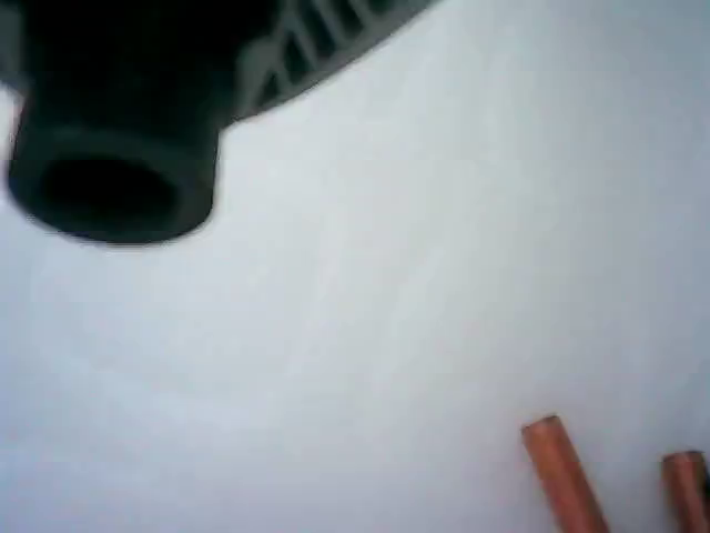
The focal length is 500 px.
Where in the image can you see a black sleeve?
(111, 157)

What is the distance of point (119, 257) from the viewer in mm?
237
